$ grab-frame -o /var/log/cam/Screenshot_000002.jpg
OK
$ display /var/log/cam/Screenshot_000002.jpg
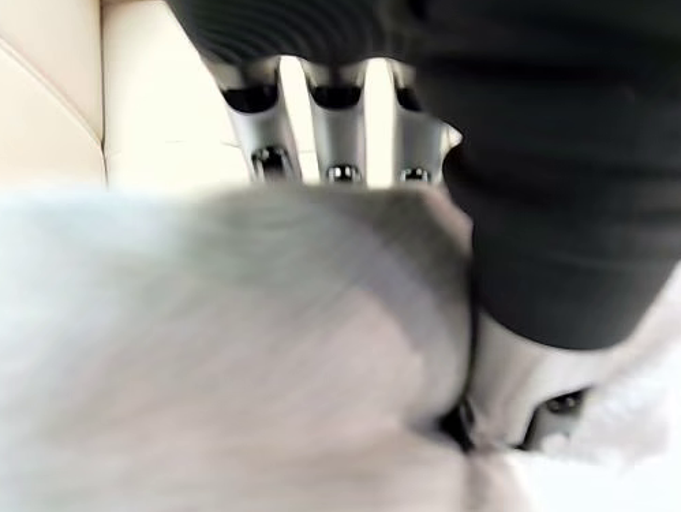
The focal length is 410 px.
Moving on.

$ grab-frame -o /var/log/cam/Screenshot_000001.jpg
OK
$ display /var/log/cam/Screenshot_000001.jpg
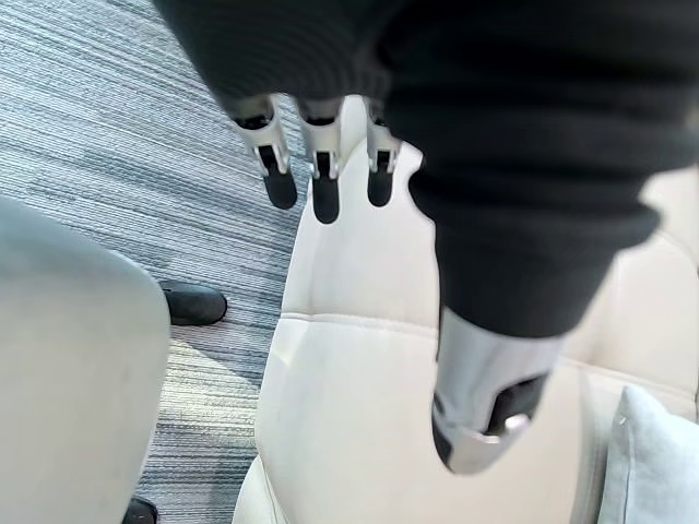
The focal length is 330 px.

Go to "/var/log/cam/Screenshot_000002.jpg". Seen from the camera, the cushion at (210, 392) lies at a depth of 3.1 inches.
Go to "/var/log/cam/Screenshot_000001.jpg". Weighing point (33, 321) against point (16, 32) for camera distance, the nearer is point (33, 321).
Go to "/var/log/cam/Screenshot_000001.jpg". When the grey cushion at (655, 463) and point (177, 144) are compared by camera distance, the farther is point (177, 144).
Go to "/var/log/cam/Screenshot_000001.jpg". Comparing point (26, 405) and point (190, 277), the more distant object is point (190, 277).
